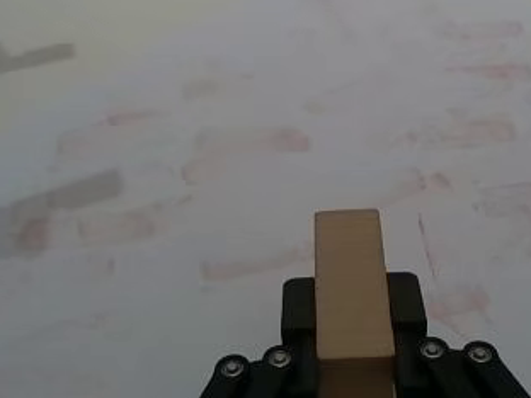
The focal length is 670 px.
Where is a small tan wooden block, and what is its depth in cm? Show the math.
Position in the image: (356, 346)
Edges: (317, 316), (389, 314)
Size in the image = √((389 - 317)² + (316 - 314)²) = 72 px
True size ≈ 1.7 cm
Depth = focal length · true size / size in the image = 670 · 1.7 / 72 = 15.8 cm
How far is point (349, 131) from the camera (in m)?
0.250
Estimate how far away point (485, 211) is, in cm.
22.4
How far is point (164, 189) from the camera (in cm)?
22.6
